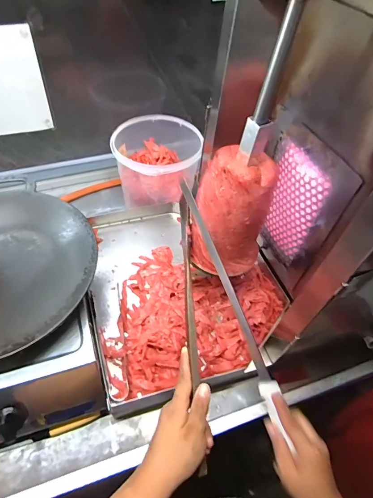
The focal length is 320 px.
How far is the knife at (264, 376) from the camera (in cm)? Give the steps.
Edges: (182, 180), (296, 452)
Physical size across the line of sight ~ 46.4 cm
Apparent size = sqrt((296 - 182)**2 + (452 - 180)**2) = 295 px
Distance = focal length * physical size / apparent size = 320 * 46.4 / 295 = 50.3 cm
